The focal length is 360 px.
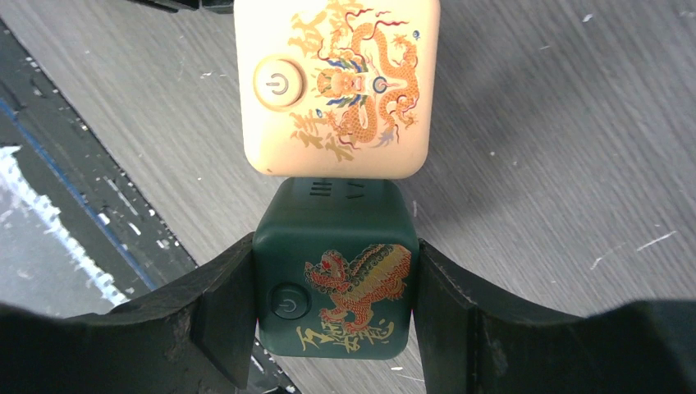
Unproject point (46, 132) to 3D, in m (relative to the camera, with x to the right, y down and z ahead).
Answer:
(-0.242, -0.056, 0.285)

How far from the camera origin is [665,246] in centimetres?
16.7

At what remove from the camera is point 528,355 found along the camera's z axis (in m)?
0.05

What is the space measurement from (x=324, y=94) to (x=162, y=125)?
0.625 ft

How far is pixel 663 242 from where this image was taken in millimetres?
166

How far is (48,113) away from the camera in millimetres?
277

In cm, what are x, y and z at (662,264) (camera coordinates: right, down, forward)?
(15.4, 3.1, 17.0)

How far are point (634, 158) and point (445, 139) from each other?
0.08 m

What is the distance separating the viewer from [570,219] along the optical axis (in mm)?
177

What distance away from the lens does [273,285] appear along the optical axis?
0.12m

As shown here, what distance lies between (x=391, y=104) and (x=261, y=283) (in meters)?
0.07

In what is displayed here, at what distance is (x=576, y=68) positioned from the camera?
0.504 feet

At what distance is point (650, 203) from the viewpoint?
0.533 feet

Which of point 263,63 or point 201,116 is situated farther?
point 201,116

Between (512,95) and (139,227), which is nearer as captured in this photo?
(512,95)

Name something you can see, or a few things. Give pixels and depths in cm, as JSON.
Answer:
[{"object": "beige cube adapter", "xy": [336, 86], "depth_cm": 9.6}, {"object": "dark green cube adapter", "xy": [335, 283], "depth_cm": 11.7}]

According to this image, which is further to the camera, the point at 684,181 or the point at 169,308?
the point at 684,181
